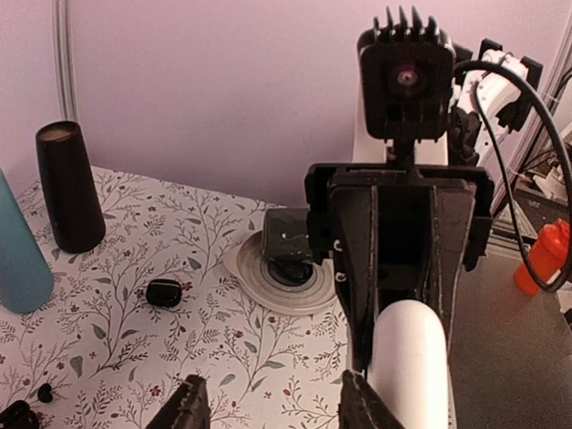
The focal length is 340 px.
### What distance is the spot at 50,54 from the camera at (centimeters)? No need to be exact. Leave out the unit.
57

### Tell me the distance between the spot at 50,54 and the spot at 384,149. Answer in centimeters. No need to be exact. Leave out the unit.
75

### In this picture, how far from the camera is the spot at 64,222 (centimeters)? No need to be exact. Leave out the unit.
46

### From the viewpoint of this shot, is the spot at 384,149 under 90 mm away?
No

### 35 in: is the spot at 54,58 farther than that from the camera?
No

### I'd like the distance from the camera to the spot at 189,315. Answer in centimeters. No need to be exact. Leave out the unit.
46

